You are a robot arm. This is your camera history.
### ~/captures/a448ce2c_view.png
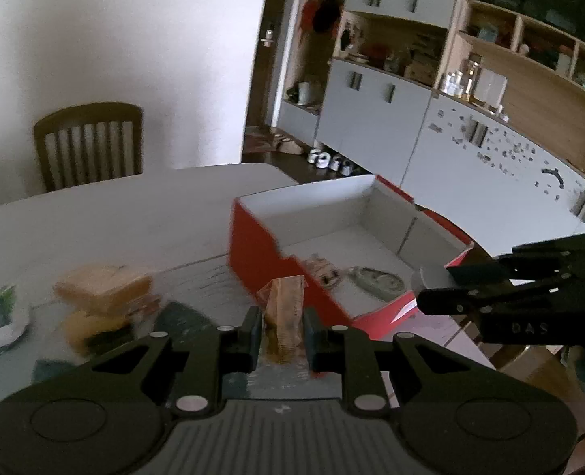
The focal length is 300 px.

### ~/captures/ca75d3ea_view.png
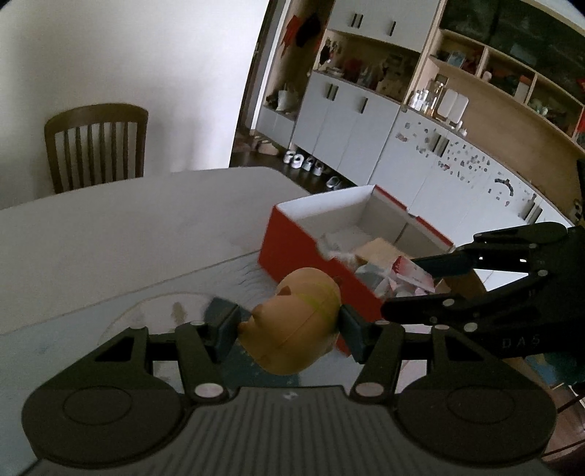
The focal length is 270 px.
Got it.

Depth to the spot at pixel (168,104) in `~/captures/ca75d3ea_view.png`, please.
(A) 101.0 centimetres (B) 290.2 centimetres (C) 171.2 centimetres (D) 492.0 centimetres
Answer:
A
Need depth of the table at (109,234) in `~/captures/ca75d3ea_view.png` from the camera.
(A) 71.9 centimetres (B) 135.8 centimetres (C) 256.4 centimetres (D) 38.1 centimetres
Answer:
D
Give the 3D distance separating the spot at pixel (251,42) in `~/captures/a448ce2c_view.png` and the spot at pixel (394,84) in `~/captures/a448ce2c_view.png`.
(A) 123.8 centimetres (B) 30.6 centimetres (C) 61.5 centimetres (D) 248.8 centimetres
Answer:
A
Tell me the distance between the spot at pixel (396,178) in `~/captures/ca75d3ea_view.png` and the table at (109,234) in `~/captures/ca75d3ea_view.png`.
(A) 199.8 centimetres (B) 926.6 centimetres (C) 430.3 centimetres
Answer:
A
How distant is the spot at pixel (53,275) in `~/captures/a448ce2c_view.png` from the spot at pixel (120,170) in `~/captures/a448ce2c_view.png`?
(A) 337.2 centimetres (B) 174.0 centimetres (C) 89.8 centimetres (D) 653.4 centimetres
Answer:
C
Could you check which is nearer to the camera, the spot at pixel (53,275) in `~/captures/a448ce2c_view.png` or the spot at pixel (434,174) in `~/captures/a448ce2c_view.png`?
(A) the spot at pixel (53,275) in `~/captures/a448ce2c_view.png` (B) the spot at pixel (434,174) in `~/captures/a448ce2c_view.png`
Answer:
A
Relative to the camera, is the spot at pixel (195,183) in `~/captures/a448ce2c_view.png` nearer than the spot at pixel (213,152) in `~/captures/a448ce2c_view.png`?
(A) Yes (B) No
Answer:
A
